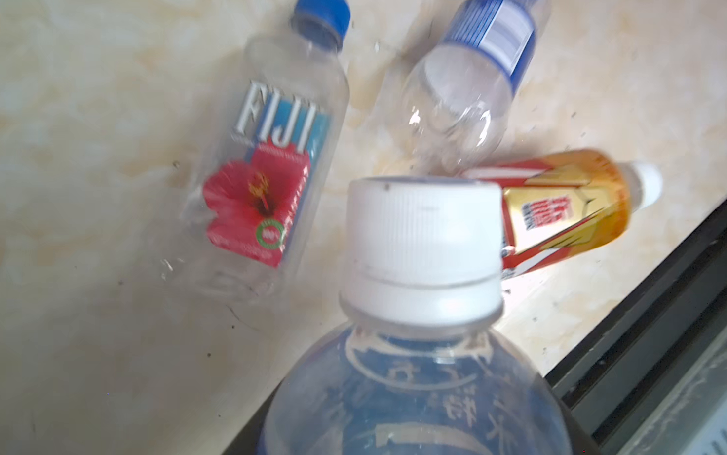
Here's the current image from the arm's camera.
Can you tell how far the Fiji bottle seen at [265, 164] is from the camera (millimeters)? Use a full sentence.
The image puts the Fiji bottle seen at [265, 164] at a depth of 157 millimeters.
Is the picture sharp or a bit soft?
A bit soft and blurry
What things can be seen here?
Several plastic bottles on a pale, mottled surface
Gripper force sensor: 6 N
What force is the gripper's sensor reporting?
The gripper's force sensor reports 6 N.
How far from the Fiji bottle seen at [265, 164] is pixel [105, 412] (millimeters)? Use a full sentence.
A straight line from pixel [105, 412] to the Fiji bottle seen at [265, 164] would be 148 millimeters long.
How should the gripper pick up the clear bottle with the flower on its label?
Grip it gently around the middle, since thin plastic can crumple if squeezed hard.
